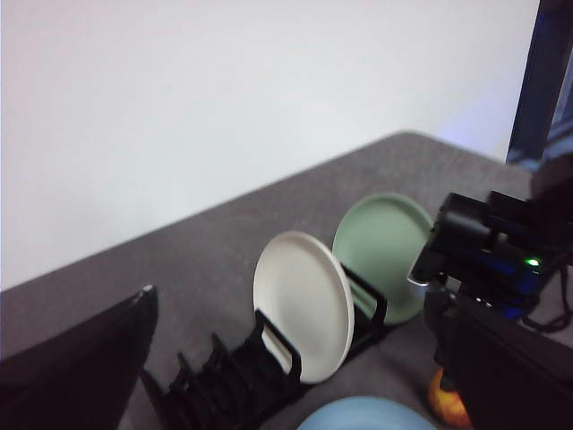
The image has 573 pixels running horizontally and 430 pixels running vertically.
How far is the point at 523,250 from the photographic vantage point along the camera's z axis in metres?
0.376

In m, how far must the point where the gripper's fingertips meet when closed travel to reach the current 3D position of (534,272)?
0.324

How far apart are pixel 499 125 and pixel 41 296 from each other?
155.1 cm

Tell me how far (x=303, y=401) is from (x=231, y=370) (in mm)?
106

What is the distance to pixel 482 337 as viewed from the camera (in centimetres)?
10.2

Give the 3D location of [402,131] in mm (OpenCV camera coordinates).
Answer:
(326, -253, 1219)

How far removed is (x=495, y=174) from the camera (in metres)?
0.978

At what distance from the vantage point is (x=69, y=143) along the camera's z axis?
738mm

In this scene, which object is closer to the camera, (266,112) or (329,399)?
(329,399)

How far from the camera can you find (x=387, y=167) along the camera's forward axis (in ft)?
3.417

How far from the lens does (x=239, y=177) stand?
979 mm

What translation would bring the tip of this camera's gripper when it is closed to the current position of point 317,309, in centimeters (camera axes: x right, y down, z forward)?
(3.2, 10.0, 41.5)

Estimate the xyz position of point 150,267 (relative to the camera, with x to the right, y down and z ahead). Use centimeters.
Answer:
(-28.0, 10.2, 80.1)

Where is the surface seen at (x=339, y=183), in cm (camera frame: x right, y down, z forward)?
(11.4, -8.0, 100.0)

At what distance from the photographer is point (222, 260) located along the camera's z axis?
2.632 ft

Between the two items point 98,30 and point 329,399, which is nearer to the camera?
point 329,399

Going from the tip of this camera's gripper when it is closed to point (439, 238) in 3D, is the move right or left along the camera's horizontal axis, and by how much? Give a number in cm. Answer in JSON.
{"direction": "right", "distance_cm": 14.7}

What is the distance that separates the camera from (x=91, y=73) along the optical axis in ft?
2.326

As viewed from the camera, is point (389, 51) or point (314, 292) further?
point (389, 51)

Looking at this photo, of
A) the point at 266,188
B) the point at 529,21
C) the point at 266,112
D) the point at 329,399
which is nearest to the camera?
the point at 329,399

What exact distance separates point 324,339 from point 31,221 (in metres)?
0.593

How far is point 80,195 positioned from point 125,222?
0.109 m

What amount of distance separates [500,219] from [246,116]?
2.142 ft

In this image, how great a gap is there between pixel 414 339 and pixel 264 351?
0.734 feet

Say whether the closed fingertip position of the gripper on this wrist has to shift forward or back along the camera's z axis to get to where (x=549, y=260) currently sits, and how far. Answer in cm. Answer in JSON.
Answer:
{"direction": "forward", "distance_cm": 23.8}

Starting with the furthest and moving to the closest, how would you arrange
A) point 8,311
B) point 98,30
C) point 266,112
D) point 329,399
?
1. point 266,112
2. point 8,311
3. point 98,30
4. point 329,399

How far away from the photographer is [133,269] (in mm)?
800
